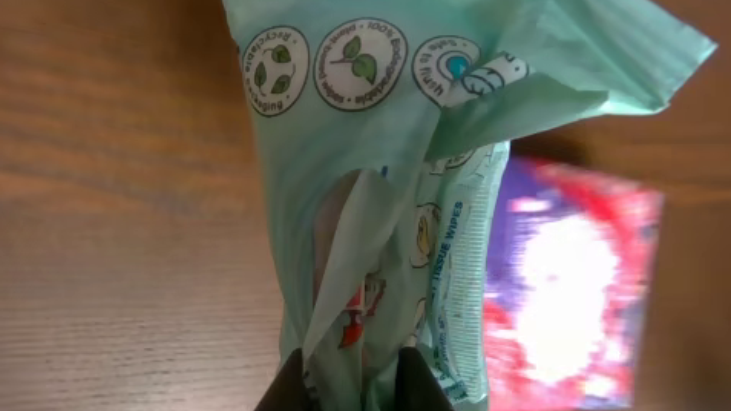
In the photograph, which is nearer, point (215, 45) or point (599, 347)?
point (215, 45)

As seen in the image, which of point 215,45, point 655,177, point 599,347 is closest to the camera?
point 215,45

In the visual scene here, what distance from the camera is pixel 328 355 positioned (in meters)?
0.075

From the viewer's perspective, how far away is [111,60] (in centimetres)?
23.2

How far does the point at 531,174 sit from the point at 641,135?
6.29 inches

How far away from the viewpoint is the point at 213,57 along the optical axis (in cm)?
25.0

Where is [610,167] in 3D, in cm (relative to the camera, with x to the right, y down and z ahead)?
(17.1, -2.6, 35.4)

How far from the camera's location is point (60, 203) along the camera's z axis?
226 millimetres

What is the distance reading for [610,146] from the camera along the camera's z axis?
1.160ft

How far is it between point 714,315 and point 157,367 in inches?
16.10

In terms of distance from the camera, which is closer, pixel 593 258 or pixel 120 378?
pixel 120 378

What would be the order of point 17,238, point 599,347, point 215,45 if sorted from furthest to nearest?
point 599,347 > point 215,45 > point 17,238

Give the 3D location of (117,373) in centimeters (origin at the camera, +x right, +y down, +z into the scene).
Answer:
(-12.2, 8.2, 23.8)

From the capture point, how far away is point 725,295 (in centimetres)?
40.4

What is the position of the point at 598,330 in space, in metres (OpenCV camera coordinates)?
(0.126, 0.068, 0.275)

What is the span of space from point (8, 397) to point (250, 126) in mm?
171

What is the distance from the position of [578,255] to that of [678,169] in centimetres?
17.8

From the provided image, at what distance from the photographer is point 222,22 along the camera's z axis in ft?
0.826

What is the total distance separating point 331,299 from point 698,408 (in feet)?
1.435

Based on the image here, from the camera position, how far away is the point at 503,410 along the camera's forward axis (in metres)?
0.255

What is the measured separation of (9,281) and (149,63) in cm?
12.1

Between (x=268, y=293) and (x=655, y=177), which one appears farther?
(x=655, y=177)

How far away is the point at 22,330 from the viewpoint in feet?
0.728
